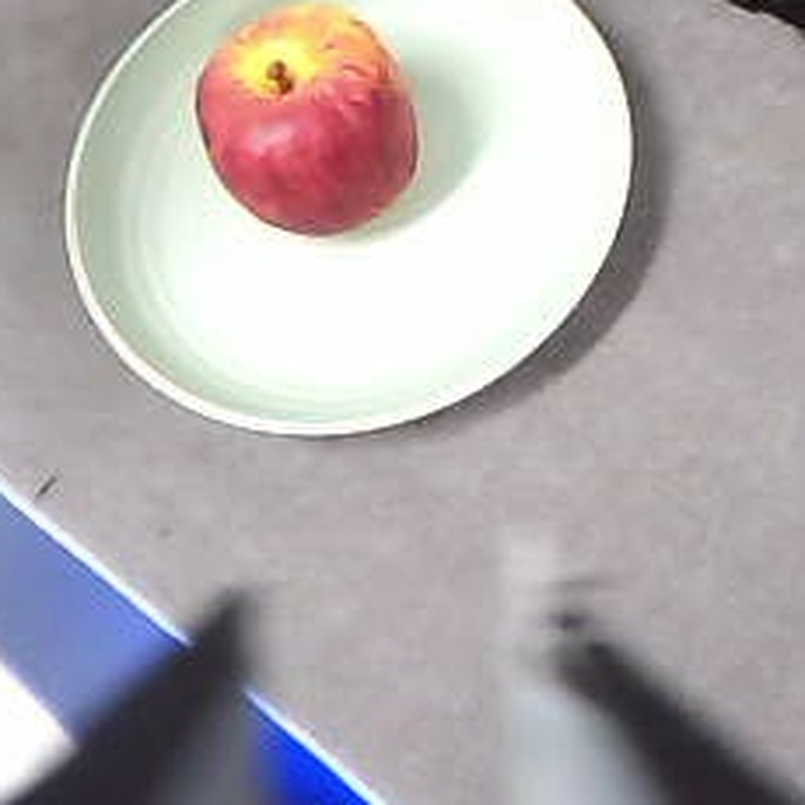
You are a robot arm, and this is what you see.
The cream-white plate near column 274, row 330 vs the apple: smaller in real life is the apple.
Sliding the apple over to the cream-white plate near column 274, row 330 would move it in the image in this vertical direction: down.
